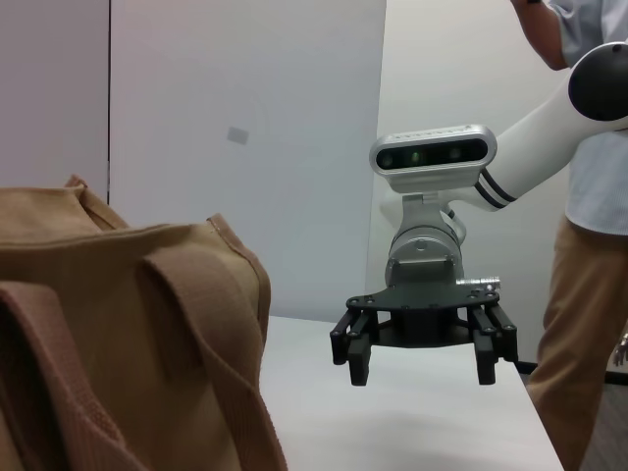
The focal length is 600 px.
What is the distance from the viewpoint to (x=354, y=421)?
2.026 ft

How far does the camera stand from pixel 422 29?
2.25 meters

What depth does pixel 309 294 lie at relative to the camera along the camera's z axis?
0.96 m

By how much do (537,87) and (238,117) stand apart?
1684mm

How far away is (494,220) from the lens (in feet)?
8.09

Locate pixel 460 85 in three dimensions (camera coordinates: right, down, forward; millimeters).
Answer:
(578, -576, 2272)

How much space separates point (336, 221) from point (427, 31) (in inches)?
61.51

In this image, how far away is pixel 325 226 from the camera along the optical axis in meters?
0.94

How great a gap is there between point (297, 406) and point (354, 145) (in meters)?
0.42

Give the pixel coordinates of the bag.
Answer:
[119, 325]

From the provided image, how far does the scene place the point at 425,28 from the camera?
7.368 ft

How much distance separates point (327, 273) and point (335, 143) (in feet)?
0.67

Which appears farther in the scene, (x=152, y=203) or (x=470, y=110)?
(x=470, y=110)

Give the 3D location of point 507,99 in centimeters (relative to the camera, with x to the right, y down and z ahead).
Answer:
(75.3, -52.2, 226.6)

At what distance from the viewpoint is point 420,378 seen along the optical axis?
740mm

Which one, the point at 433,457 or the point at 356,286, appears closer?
the point at 433,457

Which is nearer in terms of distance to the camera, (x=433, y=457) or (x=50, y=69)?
(x=433, y=457)

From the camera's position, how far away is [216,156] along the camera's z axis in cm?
93.3
